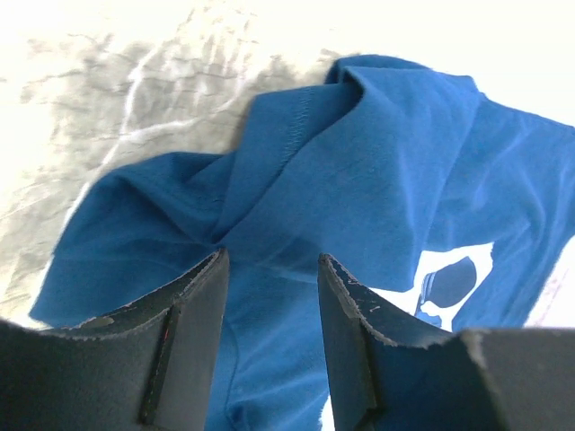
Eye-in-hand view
[INFO] deeper of the surface at [81, 172] and the surface at [370, 356]: The surface at [81, 172].
[INFO] deeper of the surface at [31, 95] and the surface at [263, 277]: The surface at [263, 277].
[INFO] deeper of the surface at [190, 186] and the surface at [187, 400]: The surface at [190, 186].
[INFO] the surface at [243, 376] depth from viewpoint: 0.204 meters.
[INFO] the surface at [31, 95] to the surface at [263, 277] dist: 0.121 meters.
[INFO] the surface at [81, 172] ↔ the surface at [187, 400] distance: 0.089 meters.
[INFO] the surface at [370, 356] ↔ the surface at [190, 186] distance: 0.112 meters.
